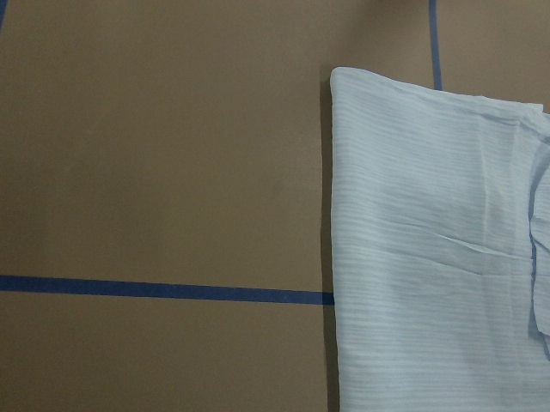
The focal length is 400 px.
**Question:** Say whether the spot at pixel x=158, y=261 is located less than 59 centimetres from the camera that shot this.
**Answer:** yes

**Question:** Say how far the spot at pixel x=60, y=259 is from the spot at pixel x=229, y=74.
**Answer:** 197 millimetres

